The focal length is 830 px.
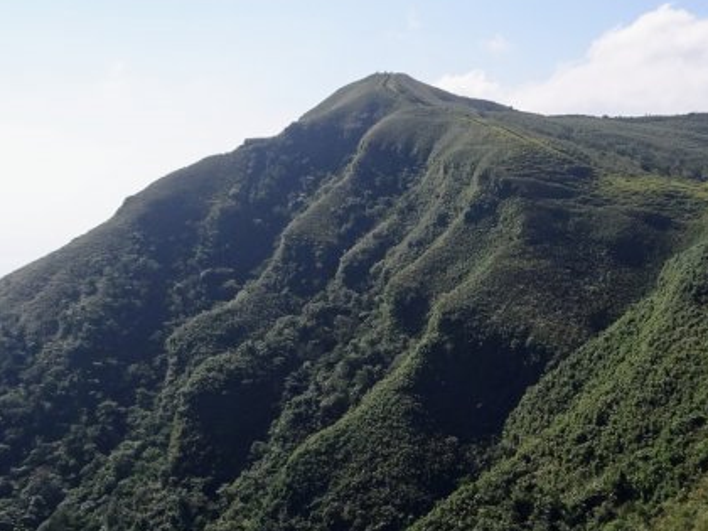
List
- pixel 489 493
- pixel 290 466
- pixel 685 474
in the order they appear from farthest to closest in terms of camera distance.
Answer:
pixel 290 466 → pixel 489 493 → pixel 685 474

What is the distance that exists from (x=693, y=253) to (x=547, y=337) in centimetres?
1619

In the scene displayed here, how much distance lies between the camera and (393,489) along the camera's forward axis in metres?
65.5

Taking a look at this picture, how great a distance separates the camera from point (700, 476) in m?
44.8

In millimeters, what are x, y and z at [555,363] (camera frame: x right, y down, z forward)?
(18222, 8873, 72471)

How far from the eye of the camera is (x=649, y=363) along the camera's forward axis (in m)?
60.0

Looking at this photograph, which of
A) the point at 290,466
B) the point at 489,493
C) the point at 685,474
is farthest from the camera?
the point at 290,466

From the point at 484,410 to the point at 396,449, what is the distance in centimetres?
878

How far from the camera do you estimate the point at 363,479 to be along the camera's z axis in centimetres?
6786

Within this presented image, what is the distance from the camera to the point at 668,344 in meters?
60.3

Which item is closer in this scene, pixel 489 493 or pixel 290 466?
pixel 489 493

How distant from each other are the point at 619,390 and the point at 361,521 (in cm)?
2185

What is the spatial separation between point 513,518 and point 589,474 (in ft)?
19.2

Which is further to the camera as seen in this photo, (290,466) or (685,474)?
(290,466)

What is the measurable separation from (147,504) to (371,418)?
2205 cm

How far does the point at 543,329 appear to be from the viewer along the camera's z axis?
76.8 m

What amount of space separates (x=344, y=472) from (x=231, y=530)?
1034cm

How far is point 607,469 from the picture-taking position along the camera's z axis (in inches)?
2060

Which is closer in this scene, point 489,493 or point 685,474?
point 685,474

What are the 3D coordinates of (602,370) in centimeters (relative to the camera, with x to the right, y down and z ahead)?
(2074, 878, 6638)

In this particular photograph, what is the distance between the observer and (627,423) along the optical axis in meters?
54.9

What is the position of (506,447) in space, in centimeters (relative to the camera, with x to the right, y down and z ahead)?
(1259, 1492, 6637)

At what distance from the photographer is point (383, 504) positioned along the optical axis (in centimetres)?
6419
